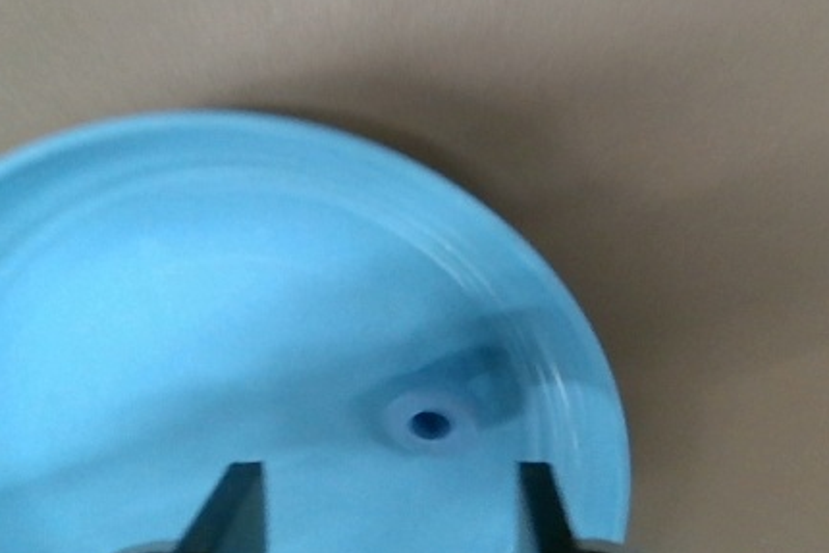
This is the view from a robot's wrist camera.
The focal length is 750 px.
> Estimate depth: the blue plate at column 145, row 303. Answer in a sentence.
It's roughly 18.7 cm from the lens.
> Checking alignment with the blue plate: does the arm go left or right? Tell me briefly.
Left, judging by the image.
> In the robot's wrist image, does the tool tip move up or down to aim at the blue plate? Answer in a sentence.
Shift up, then it points at the blue plate.
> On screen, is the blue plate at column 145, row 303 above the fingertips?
Yes.
